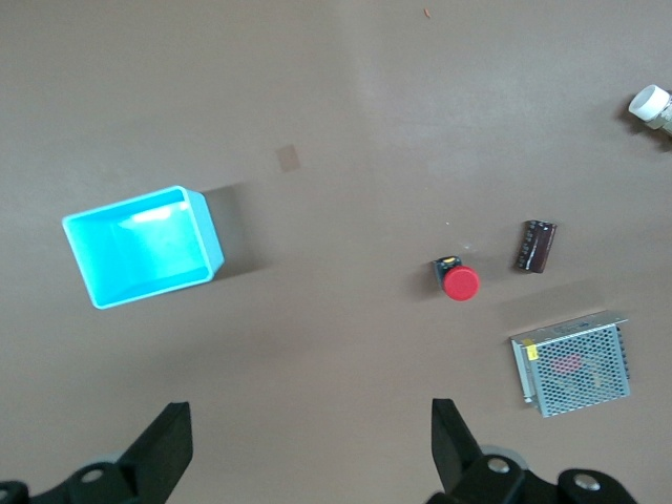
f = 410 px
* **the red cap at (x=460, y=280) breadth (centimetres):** 3.9
